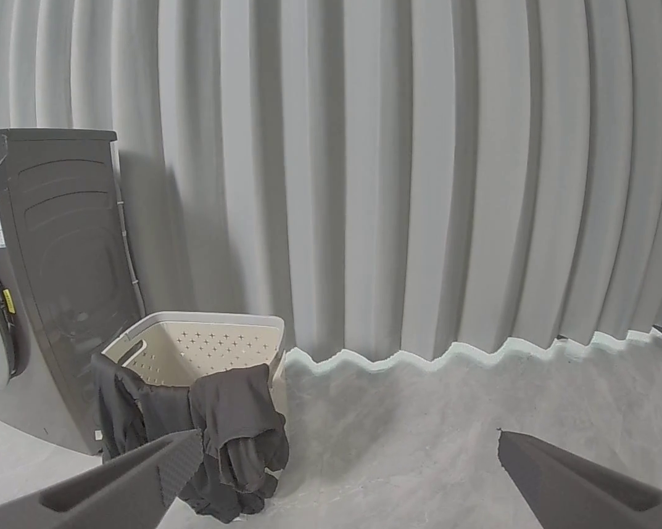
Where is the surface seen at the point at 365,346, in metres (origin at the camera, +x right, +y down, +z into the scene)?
(0.120, 0.289, 1.099)

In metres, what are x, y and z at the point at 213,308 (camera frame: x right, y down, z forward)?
(-0.413, 0.154, 1.092)

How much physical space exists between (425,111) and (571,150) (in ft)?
1.639

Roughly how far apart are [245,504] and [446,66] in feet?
3.975

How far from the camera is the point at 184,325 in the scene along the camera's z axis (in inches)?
30.47

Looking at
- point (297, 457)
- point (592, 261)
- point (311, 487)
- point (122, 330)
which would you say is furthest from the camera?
point (592, 261)

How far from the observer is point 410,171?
0.960 m

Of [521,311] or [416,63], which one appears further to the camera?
[521,311]

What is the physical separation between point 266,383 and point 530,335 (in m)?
1.040

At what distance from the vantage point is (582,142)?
815 mm

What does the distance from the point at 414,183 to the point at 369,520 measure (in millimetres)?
911

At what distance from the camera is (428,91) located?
858mm

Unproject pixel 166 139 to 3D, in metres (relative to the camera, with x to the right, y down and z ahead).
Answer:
(-0.546, -0.417, 0.968)

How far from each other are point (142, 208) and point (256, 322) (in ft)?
1.971

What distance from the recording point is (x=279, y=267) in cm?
105.1

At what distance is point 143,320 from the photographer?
2.371 ft

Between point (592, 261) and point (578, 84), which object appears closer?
point (578, 84)

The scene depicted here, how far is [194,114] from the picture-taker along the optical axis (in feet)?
2.966

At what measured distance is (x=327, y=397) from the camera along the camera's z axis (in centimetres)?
95.8

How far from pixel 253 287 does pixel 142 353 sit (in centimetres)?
43.5

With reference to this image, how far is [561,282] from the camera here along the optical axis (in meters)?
0.971

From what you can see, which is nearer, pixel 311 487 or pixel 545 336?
pixel 311 487

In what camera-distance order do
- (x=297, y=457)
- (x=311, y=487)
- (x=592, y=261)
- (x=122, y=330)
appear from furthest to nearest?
(x=592, y=261)
(x=122, y=330)
(x=297, y=457)
(x=311, y=487)
